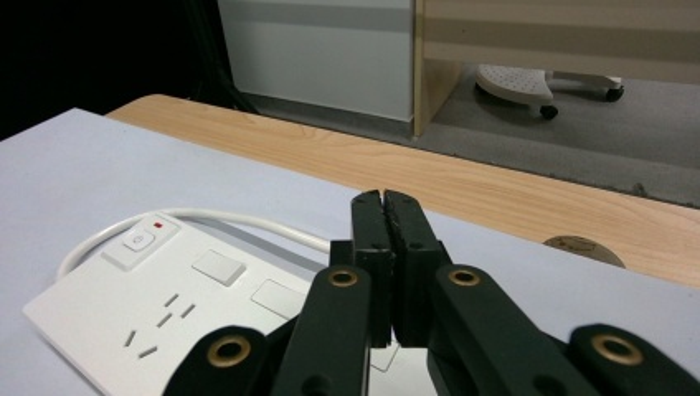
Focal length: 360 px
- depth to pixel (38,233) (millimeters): 267
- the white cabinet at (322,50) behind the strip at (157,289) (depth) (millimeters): 1240
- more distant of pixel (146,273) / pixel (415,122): pixel (415,122)
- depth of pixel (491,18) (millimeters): 1111
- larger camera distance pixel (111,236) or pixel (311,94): pixel (311,94)
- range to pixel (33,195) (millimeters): 306
